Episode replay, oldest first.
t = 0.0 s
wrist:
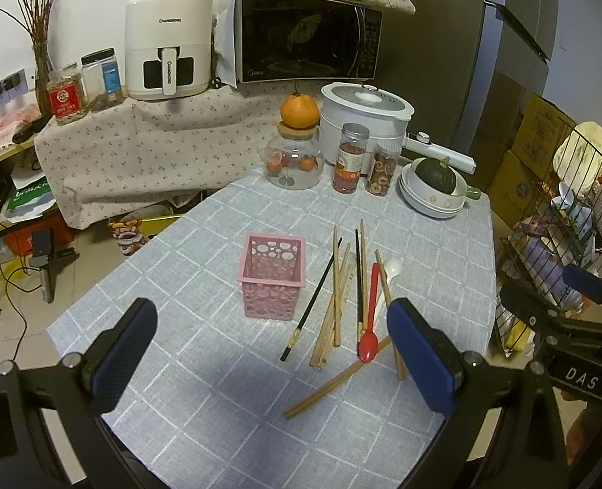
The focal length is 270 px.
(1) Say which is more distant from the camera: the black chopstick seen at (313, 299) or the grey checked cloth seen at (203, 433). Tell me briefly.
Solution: The black chopstick lies farther out.
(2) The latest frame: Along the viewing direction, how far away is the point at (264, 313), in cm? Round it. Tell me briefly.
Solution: Approximately 36 cm.
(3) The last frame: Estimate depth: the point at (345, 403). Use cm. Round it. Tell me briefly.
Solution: 30 cm.
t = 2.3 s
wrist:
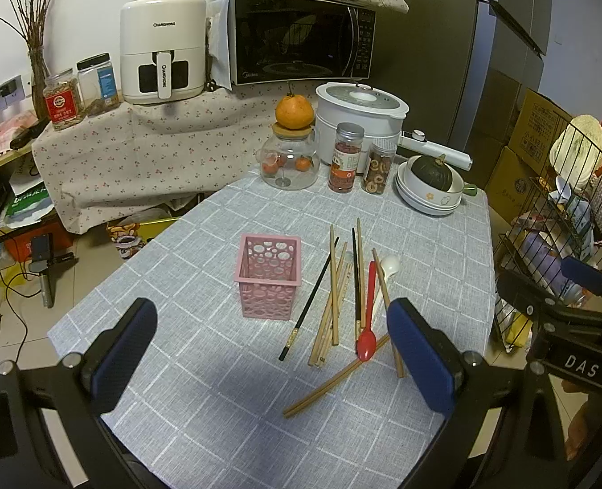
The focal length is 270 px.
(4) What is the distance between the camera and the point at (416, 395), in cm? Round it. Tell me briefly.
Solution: The depth is 31 cm.
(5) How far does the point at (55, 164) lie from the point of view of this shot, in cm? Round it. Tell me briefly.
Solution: 47 cm from the camera.
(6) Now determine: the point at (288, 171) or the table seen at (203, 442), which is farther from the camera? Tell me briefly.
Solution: The point at (288, 171) lies farther out.
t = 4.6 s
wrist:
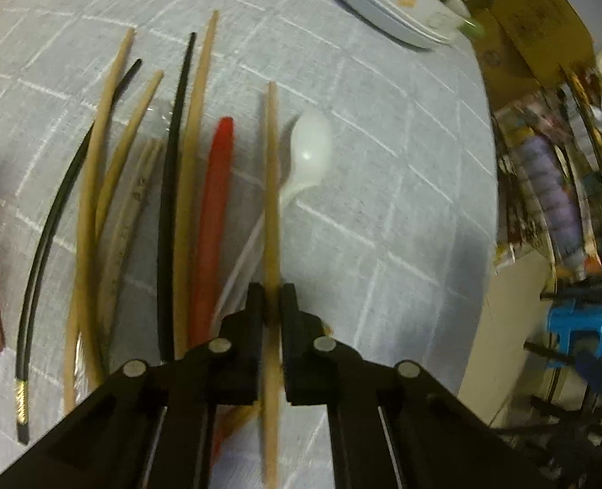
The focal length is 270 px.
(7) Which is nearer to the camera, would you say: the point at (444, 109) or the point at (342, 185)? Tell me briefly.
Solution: Going with the point at (342, 185).
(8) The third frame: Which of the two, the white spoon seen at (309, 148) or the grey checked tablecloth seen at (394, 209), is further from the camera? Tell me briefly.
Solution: The farther one is the grey checked tablecloth.
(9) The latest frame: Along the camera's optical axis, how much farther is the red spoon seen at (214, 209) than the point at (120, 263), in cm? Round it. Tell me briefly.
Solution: Roughly 2 cm.
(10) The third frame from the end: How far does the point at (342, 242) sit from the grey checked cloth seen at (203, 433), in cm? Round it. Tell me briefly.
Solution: I'd say 38 cm.
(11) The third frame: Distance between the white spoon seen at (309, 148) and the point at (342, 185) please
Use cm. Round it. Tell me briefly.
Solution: Just about 4 cm.
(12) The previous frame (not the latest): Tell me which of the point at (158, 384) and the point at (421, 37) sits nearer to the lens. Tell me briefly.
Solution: The nearer one is the point at (158, 384).
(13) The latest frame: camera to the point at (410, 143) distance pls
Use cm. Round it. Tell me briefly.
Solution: Looks like 19 cm.
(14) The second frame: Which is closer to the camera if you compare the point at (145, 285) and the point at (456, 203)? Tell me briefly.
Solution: The point at (145, 285) is closest.
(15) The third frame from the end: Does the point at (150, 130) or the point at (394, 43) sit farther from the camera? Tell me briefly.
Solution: I think the point at (394, 43).
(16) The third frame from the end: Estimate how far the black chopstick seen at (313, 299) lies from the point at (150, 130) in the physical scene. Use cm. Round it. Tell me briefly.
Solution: Roughly 57 cm in a straight line.
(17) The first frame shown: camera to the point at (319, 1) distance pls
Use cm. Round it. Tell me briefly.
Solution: Somewhere near 48 cm.
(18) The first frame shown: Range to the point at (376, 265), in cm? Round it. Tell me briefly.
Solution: 46 cm, roughly.
